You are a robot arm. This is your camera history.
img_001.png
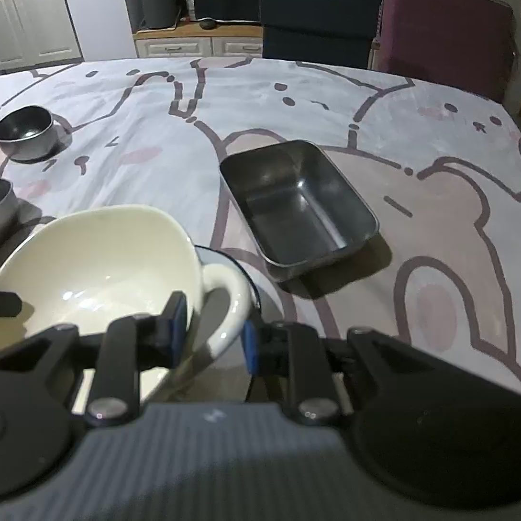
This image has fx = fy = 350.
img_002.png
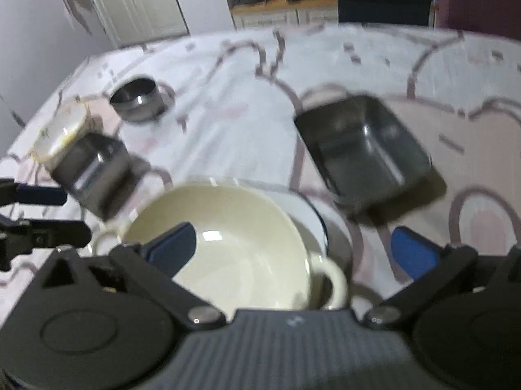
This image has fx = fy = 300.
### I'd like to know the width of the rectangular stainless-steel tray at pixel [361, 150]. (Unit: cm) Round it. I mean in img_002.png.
11 centimetres.

